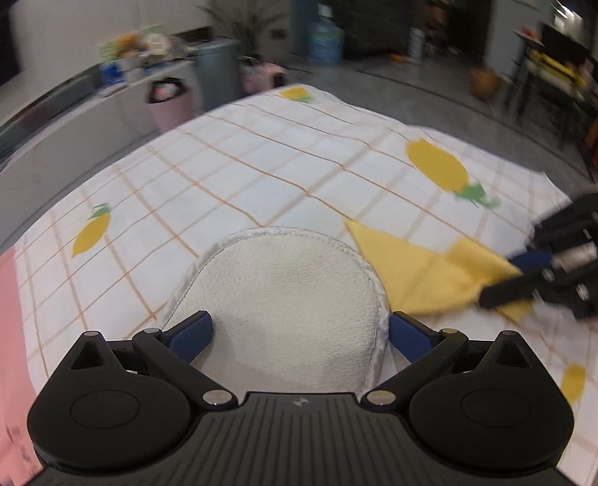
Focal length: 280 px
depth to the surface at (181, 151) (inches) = 9.9
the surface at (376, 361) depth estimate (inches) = 4.3
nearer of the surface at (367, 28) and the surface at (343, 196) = surface at (343, 196)
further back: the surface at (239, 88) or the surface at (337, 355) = surface at (239, 88)
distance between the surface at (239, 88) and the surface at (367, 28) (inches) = 63.2
